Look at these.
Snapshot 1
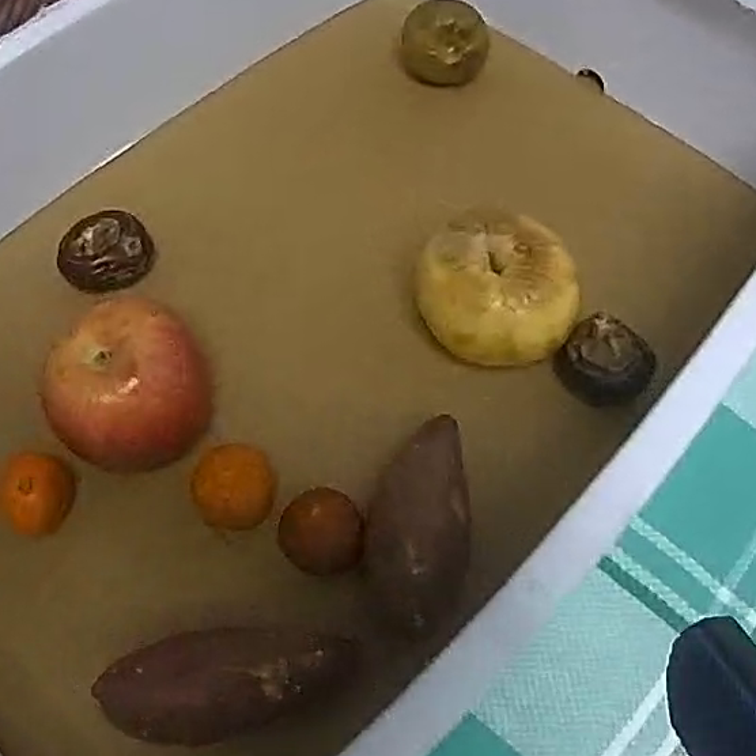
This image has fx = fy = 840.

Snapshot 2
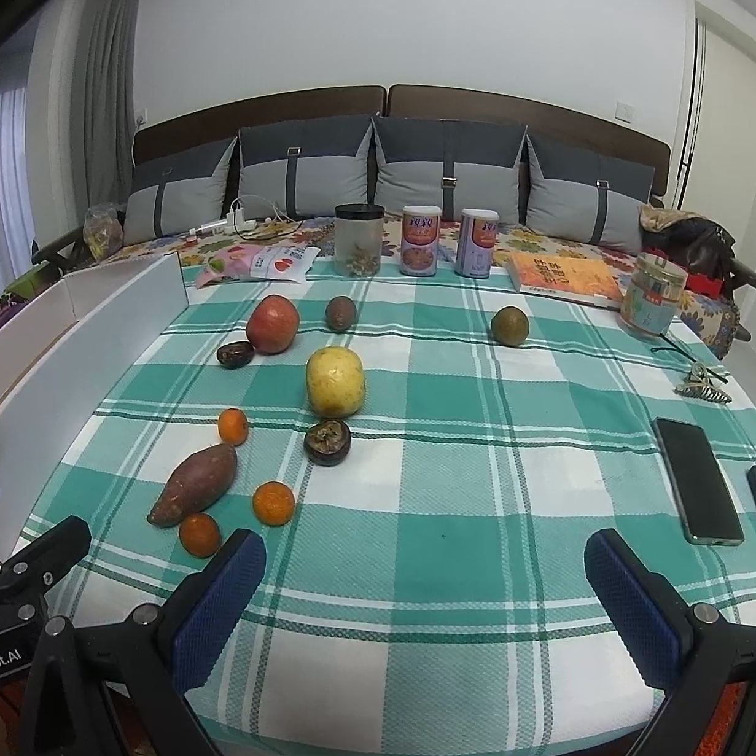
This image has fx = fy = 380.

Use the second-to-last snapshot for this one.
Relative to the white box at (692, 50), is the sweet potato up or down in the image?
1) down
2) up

1

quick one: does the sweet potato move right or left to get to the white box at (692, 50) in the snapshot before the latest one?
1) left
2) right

2

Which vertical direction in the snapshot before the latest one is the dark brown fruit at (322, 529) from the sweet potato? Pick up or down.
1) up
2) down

1

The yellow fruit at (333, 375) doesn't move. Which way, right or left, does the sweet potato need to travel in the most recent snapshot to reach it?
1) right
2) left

1

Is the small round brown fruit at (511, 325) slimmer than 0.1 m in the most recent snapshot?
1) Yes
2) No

1

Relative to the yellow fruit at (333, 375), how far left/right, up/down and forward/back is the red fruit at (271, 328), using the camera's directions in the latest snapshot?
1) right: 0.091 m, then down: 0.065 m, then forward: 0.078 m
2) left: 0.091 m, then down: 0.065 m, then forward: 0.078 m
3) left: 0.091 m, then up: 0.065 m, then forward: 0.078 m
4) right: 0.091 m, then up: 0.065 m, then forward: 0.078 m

3

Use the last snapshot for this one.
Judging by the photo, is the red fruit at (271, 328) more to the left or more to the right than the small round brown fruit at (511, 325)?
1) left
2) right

1

